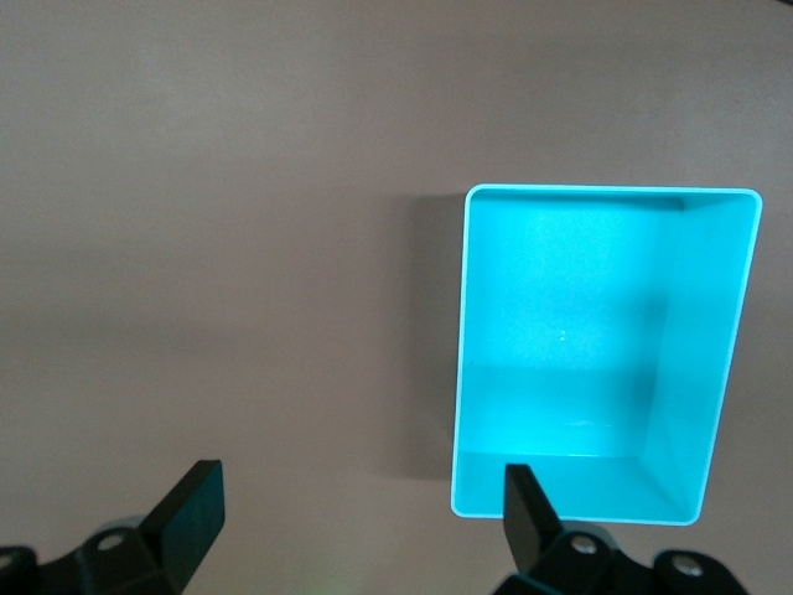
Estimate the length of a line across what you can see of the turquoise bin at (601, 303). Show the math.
Real span ≈ 24.8 cm
Opposite edges: (459, 346), (730, 359)
Span in pixels = √((730 − 459)² + (359 − 346)²) = 271 px
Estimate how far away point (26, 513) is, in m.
0.619
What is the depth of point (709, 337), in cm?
42.1
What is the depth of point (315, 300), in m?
0.532
